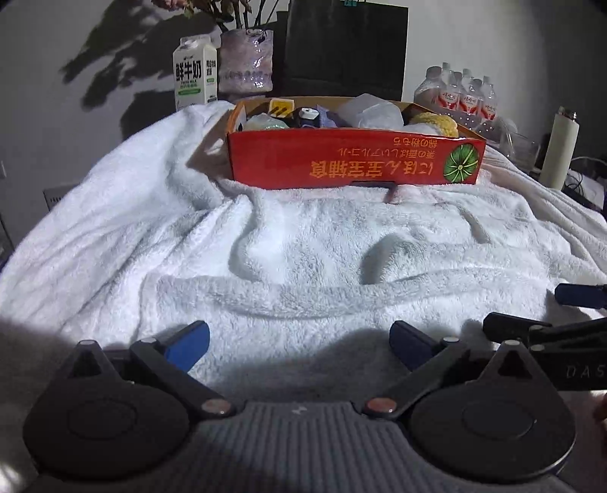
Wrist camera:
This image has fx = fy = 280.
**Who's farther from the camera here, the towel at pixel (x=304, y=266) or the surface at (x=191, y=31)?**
the surface at (x=191, y=31)

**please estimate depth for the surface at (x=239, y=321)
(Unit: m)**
Around 0.159 metres.

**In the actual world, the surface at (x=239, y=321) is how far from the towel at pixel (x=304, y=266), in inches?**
roughly 2.6 inches

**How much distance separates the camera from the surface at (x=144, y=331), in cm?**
Approximately 14.1 centimetres.

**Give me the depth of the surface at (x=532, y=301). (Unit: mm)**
Estimated at 169 millimetres.

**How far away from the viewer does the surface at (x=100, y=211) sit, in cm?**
25.1 centimetres.

